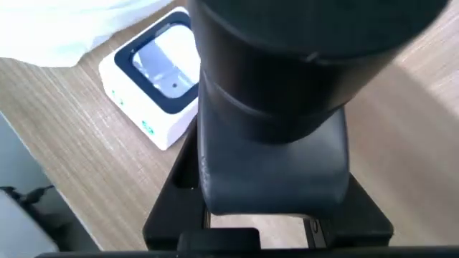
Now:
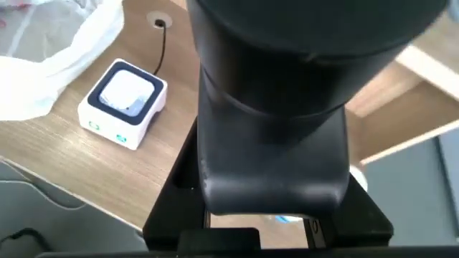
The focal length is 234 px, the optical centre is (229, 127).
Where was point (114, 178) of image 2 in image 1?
[121, 184]
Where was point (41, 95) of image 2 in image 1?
[69, 38]
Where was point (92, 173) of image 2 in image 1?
[95, 167]
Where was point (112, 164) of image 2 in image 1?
[126, 162]
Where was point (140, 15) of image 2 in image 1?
out of view
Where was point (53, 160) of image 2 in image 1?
[53, 131]
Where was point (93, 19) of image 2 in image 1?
out of view
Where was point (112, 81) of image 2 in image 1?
[160, 36]
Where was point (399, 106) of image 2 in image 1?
out of view
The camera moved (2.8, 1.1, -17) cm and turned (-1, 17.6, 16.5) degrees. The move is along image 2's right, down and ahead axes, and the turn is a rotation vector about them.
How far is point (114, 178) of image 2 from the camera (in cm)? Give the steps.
Same point in image 1: (121, 184)
Lens distortion: small
With the camera's turn undone = (121, 184) rotated by (1, -17.6, -16.5) degrees = (45, 237)
Parallax in x = 45 - 114 = -69 px
Pixels from centre = 45 - 229 = -184 px
Depth = (focal length * move right - pixels from centre * move ahead) / parallax = (234 * 2.8 - (-184) * (-17)) / (-69) = (655.2 - 3128) / (-69) = -2472.8 / (-69) = 35.8 cm
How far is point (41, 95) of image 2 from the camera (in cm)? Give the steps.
Same point in image 1: (69, 38)
Lens distortion: small
With the camera's turn undone = (69, 38) rotated by (1, -17.6, -16.5) degrees = (-102, 80)
Parallax in x = -102 - 41 = -143 px
Pixels from centre = -102 - 229 = -331 px
Depth = (focal length * move right - pixels from centre * move ahead) / parallax = (234 * 2.8 - (-331) * (-17)) / (-143) = (655.2 - 5627) / (-143) = -4971.8 / (-143) = 34.8 cm
